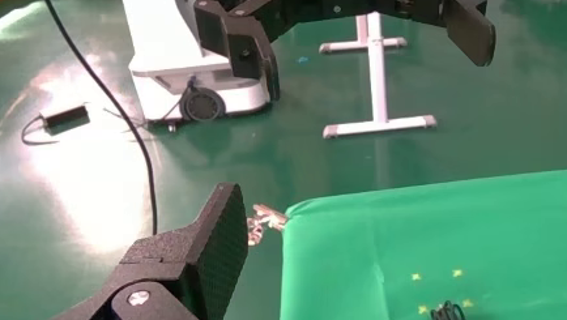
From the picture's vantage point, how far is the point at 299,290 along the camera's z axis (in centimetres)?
80.5

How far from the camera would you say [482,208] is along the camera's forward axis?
89.5 cm

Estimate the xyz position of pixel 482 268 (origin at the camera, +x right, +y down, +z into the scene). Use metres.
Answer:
(0.286, 0.157, 0.783)

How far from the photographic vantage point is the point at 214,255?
127 mm

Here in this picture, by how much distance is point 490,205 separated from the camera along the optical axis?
2.942ft

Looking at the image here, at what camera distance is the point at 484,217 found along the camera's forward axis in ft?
2.868

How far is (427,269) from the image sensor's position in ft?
2.617

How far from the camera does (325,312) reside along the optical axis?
76.3cm

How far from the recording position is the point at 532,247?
80.0 centimetres

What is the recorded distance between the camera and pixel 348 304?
2.520 ft
